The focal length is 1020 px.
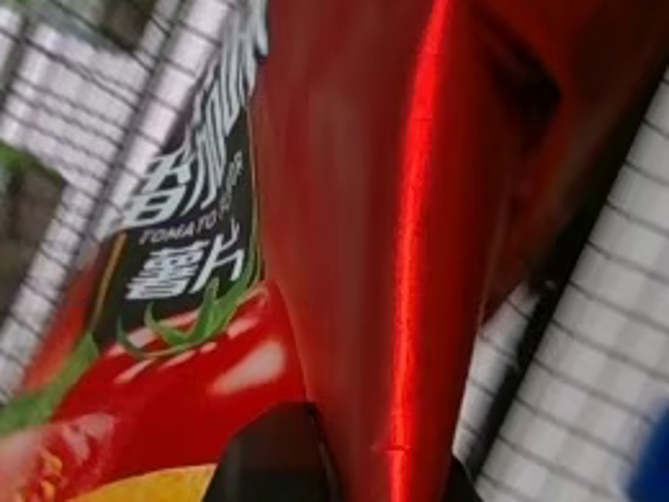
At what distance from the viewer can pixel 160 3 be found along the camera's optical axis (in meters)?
0.346

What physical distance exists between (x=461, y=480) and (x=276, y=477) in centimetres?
1.4

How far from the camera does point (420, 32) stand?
77 mm

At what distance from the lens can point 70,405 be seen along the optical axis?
5.45 inches

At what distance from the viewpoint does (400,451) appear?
0.069m

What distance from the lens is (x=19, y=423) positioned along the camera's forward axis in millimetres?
146

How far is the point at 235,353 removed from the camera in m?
0.119

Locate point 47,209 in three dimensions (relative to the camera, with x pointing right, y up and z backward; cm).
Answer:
(-9.3, 1.3, -32.6)

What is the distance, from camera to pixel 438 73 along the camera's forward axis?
7.6 cm

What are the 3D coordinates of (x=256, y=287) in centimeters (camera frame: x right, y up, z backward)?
(-1.0, -0.4, -12.4)

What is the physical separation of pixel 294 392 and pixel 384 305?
0.112 ft

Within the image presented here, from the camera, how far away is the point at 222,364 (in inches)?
4.71

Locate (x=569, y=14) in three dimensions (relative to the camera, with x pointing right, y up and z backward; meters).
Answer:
(0.019, 0.019, -0.088)

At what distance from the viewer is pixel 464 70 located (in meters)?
0.076
